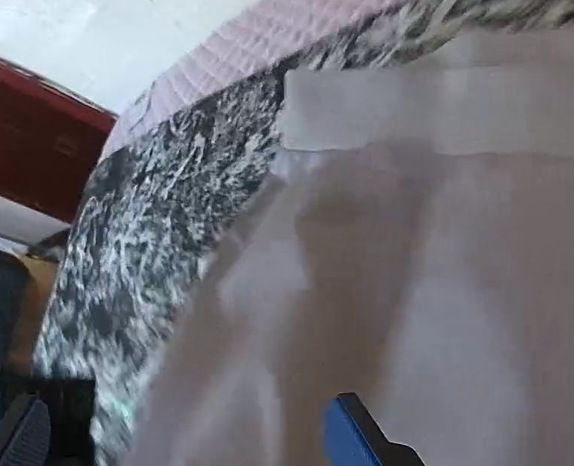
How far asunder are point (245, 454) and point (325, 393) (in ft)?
0.21

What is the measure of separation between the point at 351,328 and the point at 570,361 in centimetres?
12.1

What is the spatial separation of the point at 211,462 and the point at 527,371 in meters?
0.20

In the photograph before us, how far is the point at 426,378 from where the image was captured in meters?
0.20

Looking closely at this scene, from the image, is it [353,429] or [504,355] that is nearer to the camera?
[353,429]

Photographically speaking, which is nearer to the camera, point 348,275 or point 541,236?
point 541,236

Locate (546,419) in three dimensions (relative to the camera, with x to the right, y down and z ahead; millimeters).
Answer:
(108, 69, 155)

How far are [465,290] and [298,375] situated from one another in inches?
4.12

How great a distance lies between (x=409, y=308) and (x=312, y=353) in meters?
0.06

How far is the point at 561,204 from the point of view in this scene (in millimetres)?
188

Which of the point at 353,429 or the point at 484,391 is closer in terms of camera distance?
the point at 353,429

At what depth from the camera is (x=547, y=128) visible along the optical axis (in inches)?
8.00

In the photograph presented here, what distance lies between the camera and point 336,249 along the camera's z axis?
0.27m

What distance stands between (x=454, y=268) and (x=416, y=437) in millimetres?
81

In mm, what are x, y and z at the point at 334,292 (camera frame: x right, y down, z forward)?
(27, 33, 263)

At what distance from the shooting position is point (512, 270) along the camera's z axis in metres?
0.20

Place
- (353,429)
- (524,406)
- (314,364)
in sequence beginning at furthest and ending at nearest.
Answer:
1. (314,364)
2. (524,406)
3. (353,429)

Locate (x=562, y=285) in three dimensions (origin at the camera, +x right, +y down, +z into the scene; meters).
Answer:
(0.121, 0.018, 0.175)

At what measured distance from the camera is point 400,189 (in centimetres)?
25.9

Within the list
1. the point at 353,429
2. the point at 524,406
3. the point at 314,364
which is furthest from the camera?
the point at 314,364

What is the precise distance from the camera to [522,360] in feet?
0.57

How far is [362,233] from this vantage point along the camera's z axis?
10.49 inches

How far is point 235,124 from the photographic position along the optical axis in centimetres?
44.4
